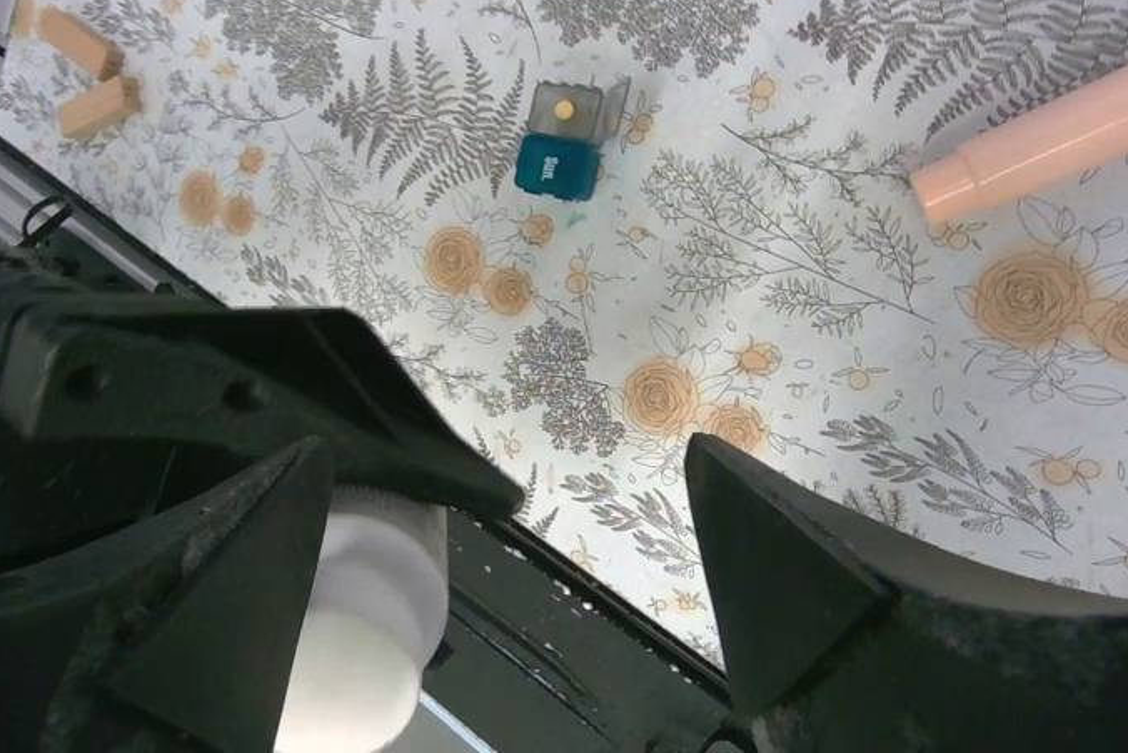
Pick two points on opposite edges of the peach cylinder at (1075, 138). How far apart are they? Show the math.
Actual size ≈ 3.0 cm
Opposite edges: (1057, 99), (1089, 167)
Size in the image = √((1089 − 1057)² + (167 − 99)²) = 75 px
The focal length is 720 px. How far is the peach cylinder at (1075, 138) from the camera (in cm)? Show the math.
Depth = focal length × actual size ÷ size in the image = 720 × 3.0 ÷ 75 = 28.8 cm
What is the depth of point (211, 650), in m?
0.090
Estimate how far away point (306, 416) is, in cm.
16.8
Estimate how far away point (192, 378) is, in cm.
15.2
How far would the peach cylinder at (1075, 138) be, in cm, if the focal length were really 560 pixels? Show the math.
Depth = focal length × actual size ÷ size in the image = 560 × 3.0 ÷ 75 = 22.4 cm
